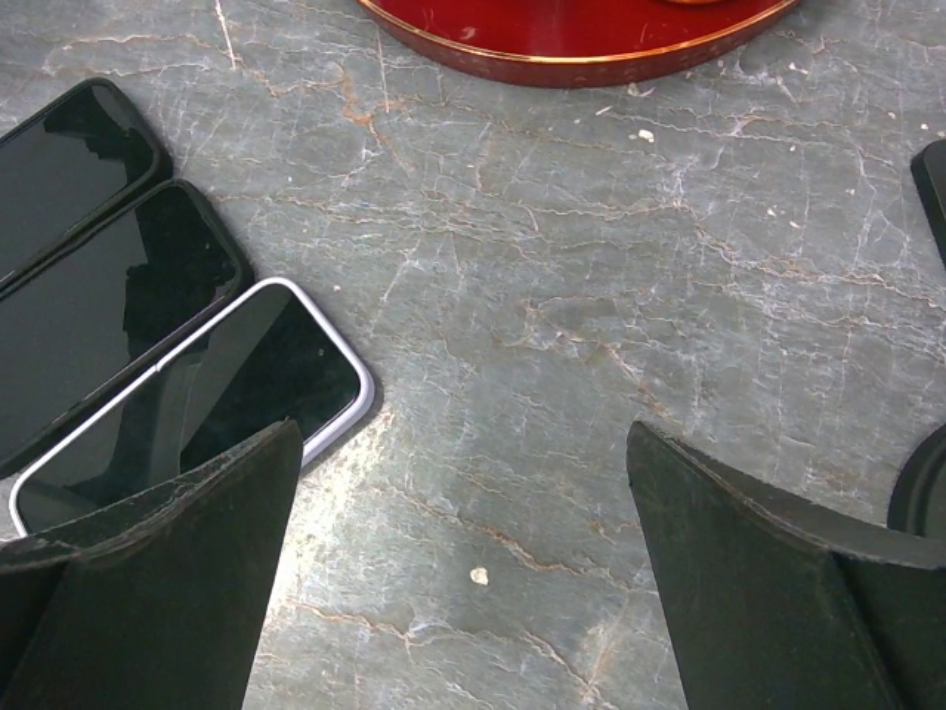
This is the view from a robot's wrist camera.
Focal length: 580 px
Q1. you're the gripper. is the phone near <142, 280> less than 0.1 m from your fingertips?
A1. no

